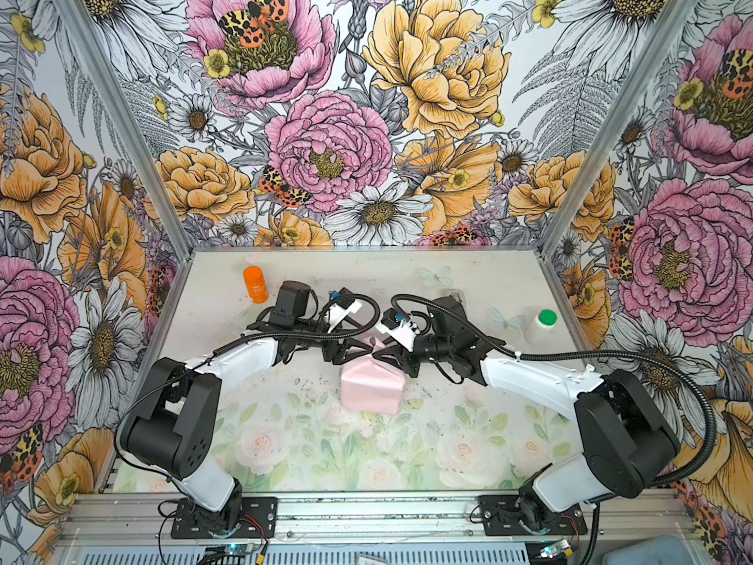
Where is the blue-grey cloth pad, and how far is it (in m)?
(666, 552), 0.687 m
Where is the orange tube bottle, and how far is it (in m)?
(255, 282), 1.051 m
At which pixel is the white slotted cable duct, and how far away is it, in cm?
(407, 557), 71.3 cm
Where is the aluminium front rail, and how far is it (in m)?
(384, 517), 0.765 m
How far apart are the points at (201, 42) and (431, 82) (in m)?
0.527
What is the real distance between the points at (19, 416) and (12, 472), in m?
0.089
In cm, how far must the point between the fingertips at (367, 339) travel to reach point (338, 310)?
12.3
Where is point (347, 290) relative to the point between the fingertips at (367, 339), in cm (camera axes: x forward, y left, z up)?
-7.3, 4.2, 10.8
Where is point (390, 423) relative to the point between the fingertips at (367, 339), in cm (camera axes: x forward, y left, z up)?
4.0, -5.6, -20.1
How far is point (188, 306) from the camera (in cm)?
110.8
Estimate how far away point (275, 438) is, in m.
0.855
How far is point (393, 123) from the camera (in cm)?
97.1
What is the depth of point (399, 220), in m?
1.217
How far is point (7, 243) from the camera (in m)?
0.627
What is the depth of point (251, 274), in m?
1.056
